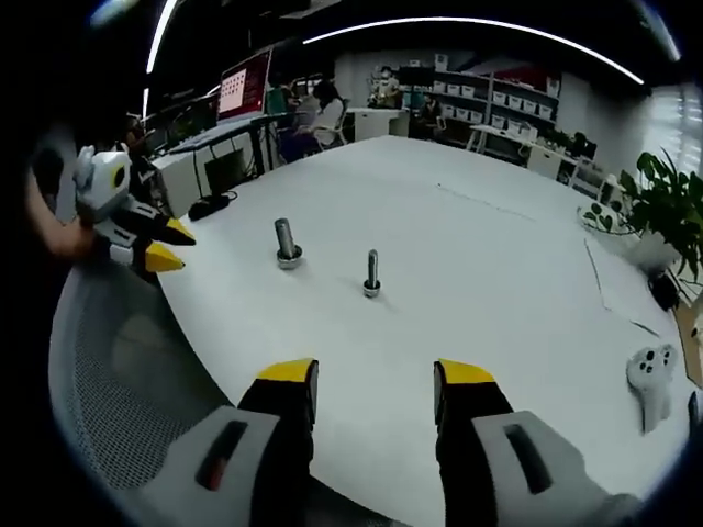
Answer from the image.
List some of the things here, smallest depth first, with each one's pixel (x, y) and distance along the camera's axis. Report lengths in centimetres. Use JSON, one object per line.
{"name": "metal bolt", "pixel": [371, 286], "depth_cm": 26.0}
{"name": "metal bolt", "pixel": [287, 246], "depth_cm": 28.8}
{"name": "computer monitor", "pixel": [242, 87], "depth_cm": 56.2}
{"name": "white storage bin", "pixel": [513, 126], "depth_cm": 230.6}
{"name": "white storage bin", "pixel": [529, 107], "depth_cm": 305.8}
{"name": "white storage bin", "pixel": [514, 102], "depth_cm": 323.3}
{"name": "white storage bin", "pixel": [498, 122], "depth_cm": 371.2}
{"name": "white storage bin", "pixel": [467, 91], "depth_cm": 376.0}
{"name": "white storage bin", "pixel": [448, 111], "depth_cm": 426.1}

